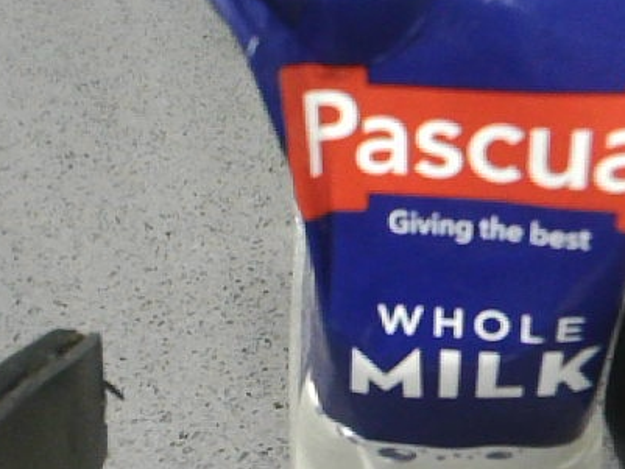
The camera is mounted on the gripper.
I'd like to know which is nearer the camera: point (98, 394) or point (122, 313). Point (98, 394).
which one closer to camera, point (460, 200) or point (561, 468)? Point (460, 200).
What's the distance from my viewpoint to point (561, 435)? 0.124 metres.
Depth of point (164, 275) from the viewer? 0.314 metres.
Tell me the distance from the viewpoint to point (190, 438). 0.258 metres.
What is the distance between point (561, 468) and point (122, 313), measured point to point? 0.202 metres.
